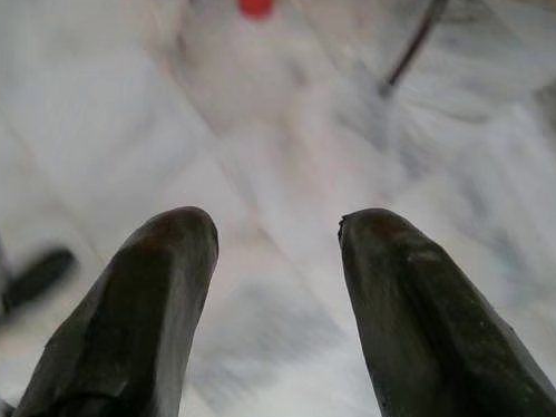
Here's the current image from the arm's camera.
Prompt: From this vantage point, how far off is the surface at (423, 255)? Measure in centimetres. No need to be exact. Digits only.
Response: 7

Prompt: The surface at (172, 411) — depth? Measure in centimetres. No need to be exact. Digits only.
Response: 7

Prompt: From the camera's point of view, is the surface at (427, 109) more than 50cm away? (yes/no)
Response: Yes.

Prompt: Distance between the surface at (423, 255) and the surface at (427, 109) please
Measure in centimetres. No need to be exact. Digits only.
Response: 89

